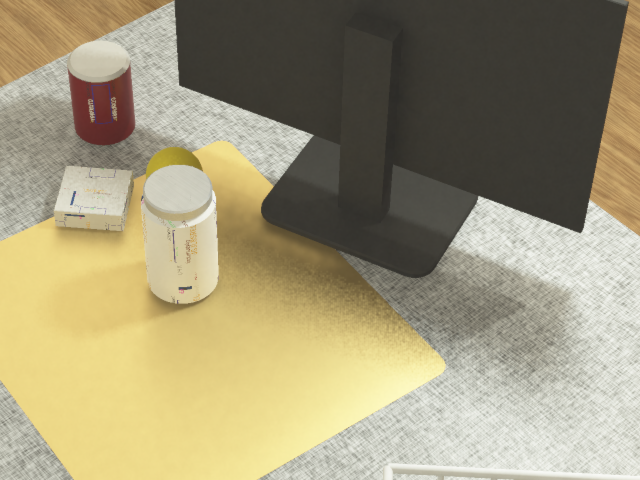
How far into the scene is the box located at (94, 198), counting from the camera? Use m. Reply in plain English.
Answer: The box located at (94, 198) lies at roughly 1.9 m from the camera.
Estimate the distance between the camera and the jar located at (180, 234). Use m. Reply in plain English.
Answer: The jar located at (180, 234) has a depth from the camera of 1.7 m.
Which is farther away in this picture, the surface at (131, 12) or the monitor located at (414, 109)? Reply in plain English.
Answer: Between the surface at (131, 12) and the monitor located at (414, 109), the object deeper in the scene is the surface at (131, 12).
